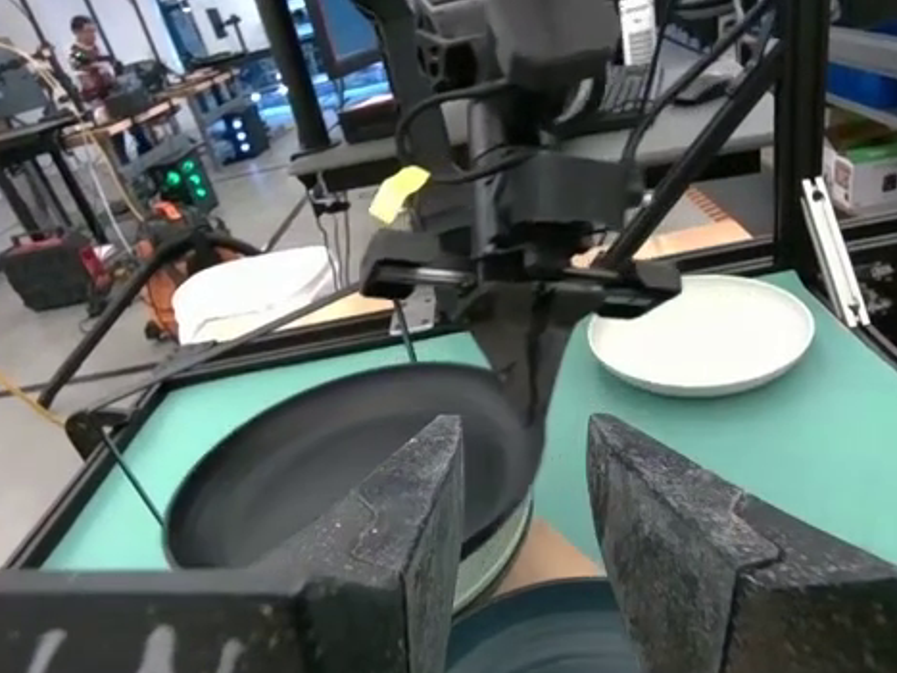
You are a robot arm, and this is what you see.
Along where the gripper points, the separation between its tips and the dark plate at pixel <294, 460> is 267 mm.
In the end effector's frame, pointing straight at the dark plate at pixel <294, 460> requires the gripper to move down.
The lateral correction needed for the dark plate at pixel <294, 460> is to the left.
